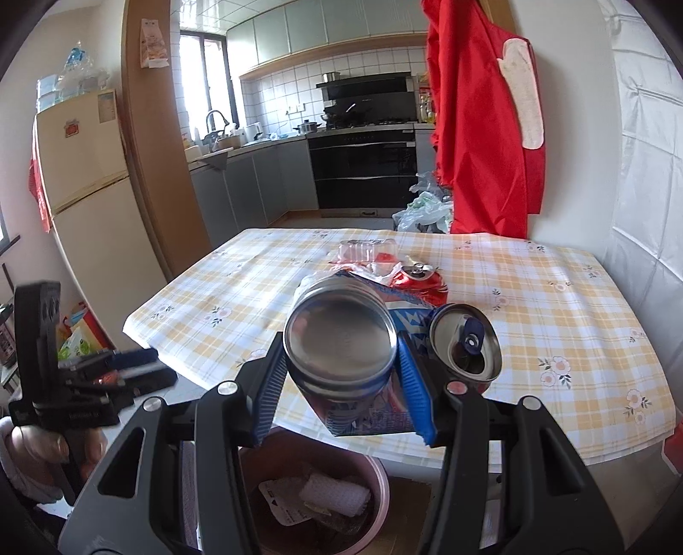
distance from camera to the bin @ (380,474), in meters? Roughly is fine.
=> Around 0.30 meters
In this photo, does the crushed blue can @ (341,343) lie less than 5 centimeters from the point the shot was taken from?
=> No
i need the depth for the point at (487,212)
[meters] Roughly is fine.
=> Around 0.61 meters
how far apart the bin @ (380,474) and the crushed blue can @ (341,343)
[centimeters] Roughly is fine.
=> Around 34 centimeters
